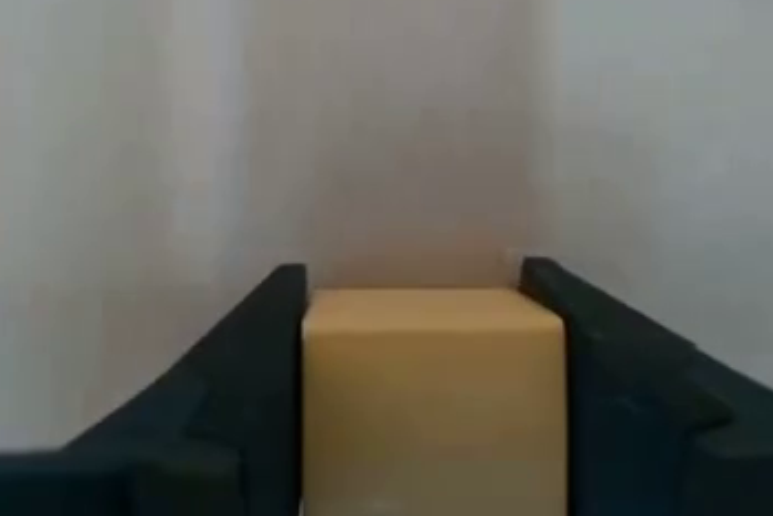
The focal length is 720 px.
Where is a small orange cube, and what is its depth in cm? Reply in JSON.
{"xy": [433, 408], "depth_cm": 7.9}
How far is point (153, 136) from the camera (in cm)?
11.5
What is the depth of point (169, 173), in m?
0.115
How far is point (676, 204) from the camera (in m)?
0.108
